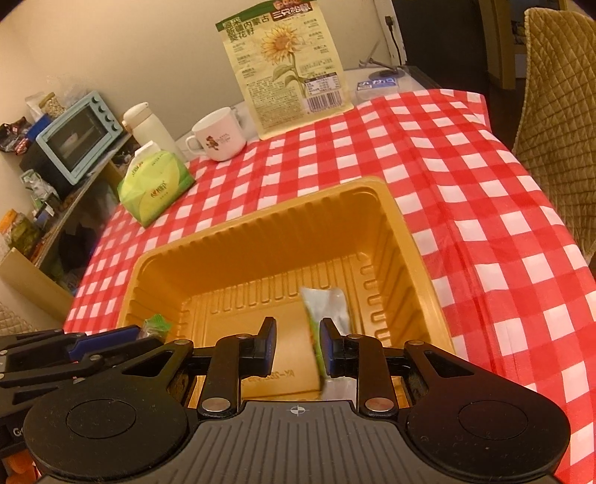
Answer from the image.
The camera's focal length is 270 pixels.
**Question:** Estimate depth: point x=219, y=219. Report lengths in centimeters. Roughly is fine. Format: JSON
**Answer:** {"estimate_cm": 39}

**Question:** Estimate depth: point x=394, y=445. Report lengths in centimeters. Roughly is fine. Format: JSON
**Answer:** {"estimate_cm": 4}

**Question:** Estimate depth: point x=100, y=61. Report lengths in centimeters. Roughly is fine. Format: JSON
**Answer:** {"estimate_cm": 81}

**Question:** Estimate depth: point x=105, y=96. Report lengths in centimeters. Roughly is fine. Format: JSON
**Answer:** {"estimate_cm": 97}

